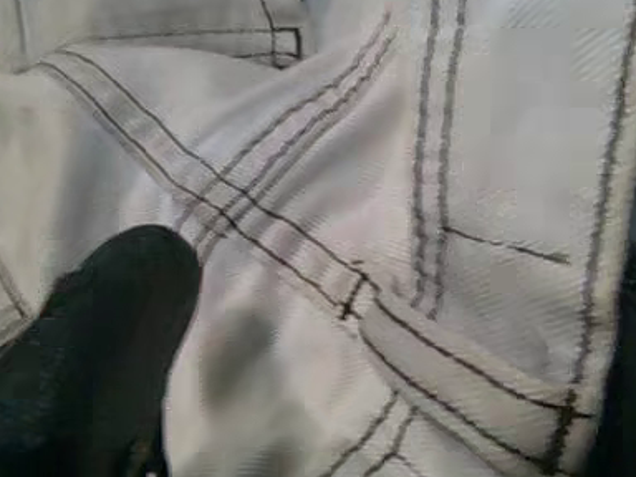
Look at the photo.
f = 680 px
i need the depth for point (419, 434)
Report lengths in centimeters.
That's 8.6 cm.
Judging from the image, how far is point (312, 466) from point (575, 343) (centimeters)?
About 4.2 cm, straight-line.
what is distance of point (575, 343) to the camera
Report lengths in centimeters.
I'd estimate 7.3 cm.
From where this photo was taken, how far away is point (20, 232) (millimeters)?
163 mm from the camera.
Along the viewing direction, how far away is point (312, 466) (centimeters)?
Depth: 9.6 cm.
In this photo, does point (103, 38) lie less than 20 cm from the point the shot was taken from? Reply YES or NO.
YES
